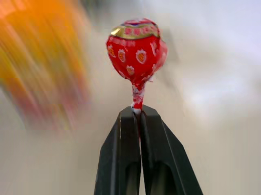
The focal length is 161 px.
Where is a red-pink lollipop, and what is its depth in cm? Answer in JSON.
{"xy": [136, 48], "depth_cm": 7.4}
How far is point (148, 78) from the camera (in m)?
0.08
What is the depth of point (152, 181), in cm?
6.2
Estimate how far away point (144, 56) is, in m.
0.07
